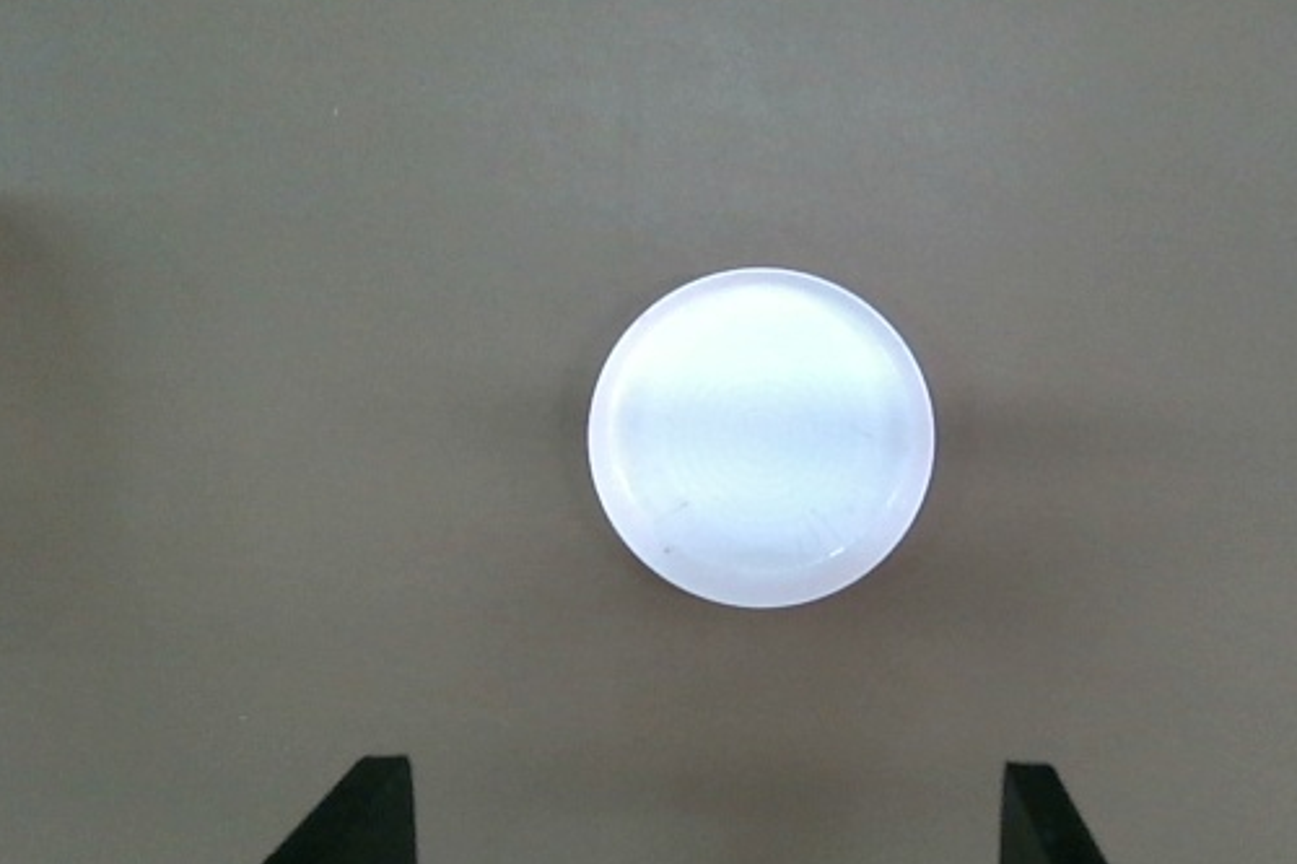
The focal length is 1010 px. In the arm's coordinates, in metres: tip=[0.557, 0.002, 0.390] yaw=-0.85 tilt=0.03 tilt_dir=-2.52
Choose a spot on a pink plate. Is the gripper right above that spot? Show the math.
Pink plate: pixel (761, 437)
Where the gripper would land: (760, 425)
Offset right in the image: about 0.000 m
Offset up in the image: about -0.006 m
Image right, in the arm's axes = (cos(yaw), sin(yaw)) = (cos(-0.85), sin(-0.85)) = (0.660, -0.751)
Image up, in the arm's axes = (-sin(yaw), cos(yaw)) = (0.751, 0.660)
Move = offset right * image right + offset up * image up = 0.000 * (0.660, -0.751) + (-0.006) * (0.751, 0.660) = (-0.005, -0.004) m
New position = tip + move = (0.557, 0.002) + (-0.005, -0.004) = (0.552, -0.002) m
Distance to move = sqrt((-0.005)^2 + (-0.004)^2) = 0.006 m
Lined up (within 0.02 m)? 0.006 < 0.02, so yes
